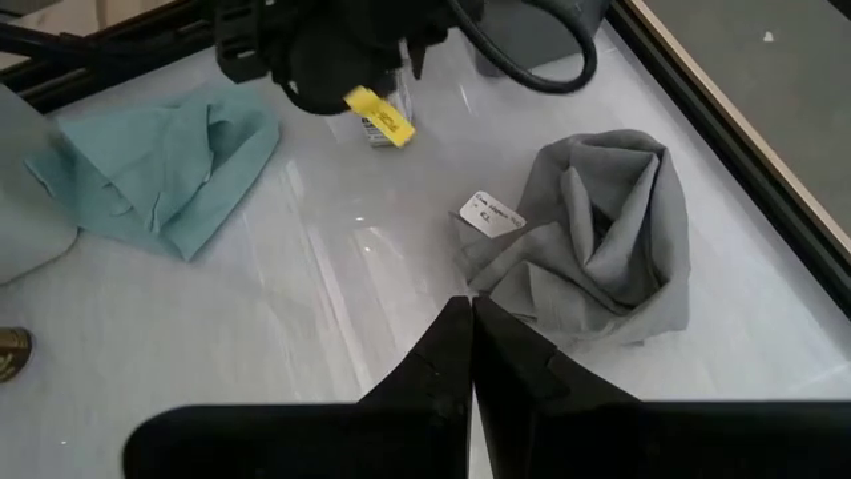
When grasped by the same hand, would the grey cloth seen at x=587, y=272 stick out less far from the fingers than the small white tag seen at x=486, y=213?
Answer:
no
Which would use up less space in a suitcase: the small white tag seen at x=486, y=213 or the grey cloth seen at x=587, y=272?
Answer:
the small white tag
